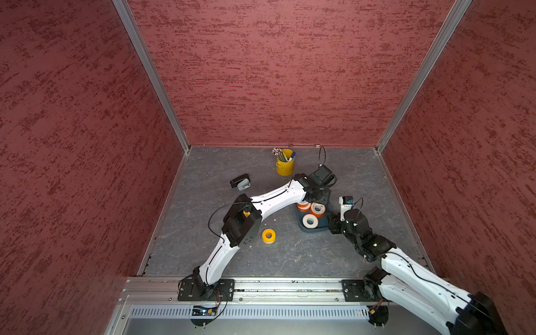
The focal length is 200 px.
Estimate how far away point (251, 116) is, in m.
1.099
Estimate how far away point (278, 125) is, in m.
1.145
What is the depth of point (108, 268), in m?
0.685
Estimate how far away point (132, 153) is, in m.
0.802
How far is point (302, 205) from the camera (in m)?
0.931
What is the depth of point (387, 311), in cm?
71.7
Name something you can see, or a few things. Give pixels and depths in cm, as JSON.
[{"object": "aluminium front rail", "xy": [317, 289], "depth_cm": 76.8}, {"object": "pens in cup", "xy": [277, 151], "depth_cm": 97.9}]
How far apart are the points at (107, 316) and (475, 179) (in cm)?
133.4
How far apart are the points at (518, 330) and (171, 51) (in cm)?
148.0
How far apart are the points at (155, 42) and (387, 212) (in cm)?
126.4
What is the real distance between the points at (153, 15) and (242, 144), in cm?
71.1
